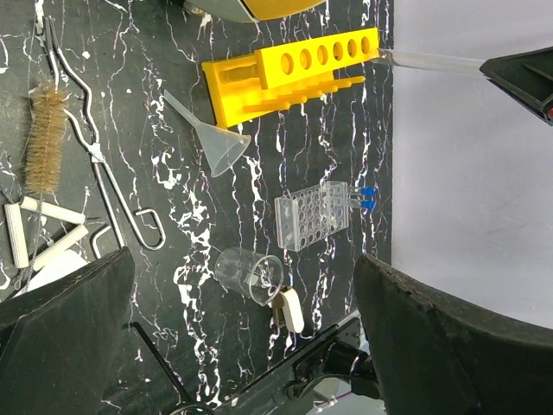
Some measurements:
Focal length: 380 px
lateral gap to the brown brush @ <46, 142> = Left: 163 millimeters
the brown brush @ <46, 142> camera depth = 307 millimeters
